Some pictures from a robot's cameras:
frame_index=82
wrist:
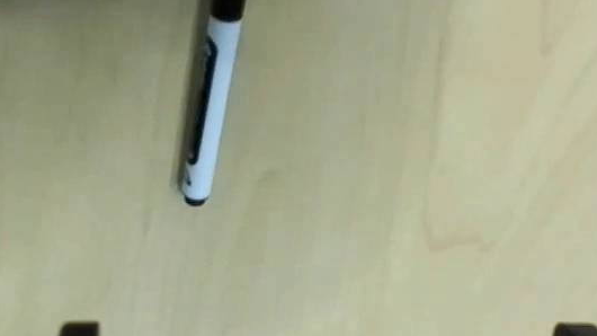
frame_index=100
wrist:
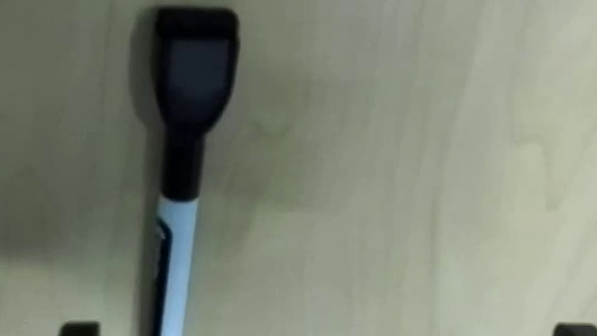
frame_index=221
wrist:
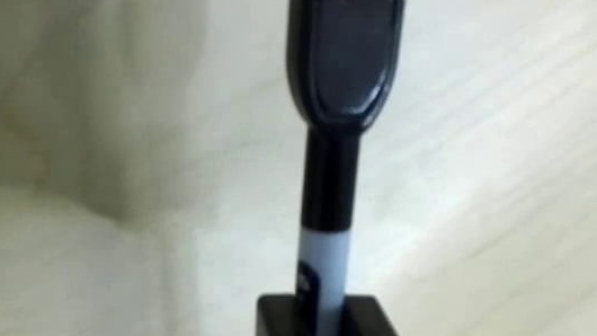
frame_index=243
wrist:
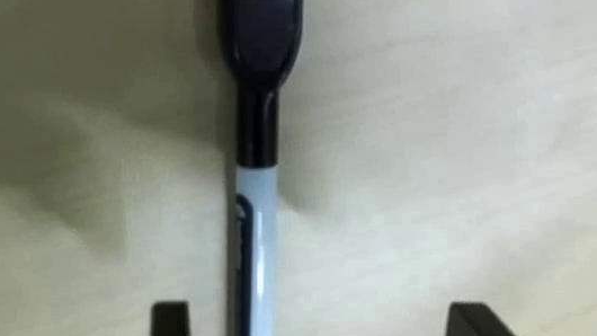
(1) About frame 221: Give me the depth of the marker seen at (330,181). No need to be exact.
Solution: Somewhere near 16 centimetres.
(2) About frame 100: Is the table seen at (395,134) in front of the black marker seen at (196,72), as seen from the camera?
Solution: No
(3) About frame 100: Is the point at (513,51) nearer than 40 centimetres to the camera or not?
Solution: Yes
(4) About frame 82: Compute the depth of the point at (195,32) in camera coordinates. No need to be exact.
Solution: 27 centimetres, roughly.
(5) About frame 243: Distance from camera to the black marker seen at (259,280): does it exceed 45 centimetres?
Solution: No
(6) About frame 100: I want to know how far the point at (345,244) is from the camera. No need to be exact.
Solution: Looks like 24 centimetres.
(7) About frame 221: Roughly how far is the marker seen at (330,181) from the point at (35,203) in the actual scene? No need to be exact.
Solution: I'd say 9 centimetres.
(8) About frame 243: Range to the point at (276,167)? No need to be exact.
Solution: Its depth is about 21 centimetres.
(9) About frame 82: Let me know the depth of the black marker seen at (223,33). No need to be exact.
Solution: Roughly 26 centimetres from the viewpoint.
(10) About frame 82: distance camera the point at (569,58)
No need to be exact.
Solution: The depth is 30 centimetres.
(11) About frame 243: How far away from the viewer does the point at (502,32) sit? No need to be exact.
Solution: 22 centimetres, roughly.
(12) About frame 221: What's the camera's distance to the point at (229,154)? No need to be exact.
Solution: Its depth is about 22 centimetres.
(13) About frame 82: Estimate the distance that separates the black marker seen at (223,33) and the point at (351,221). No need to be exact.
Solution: Somewhere around 11 centimetres.
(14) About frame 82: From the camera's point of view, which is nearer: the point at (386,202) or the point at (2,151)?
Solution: That would be the point at (2,151).
